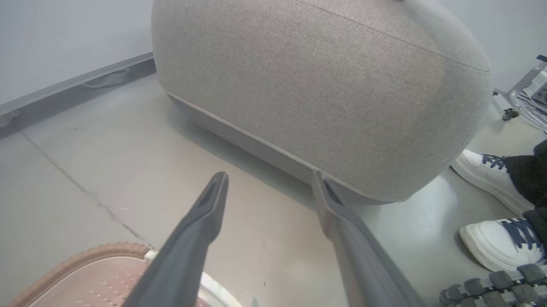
**Question:** Depth-wise, point (111, 262) or the seat at (320, 85): which comes first?
**Answer:** point (111, 262)

**Question:** Is point (241, 75) nearer the camera than point (442, 247), or is it the reverse?
**Answer:** point (241, 75)

**Question:** Please report the distance between the lens and point (207, 158). I need it in cm.
**Answer:** 47.3 cm

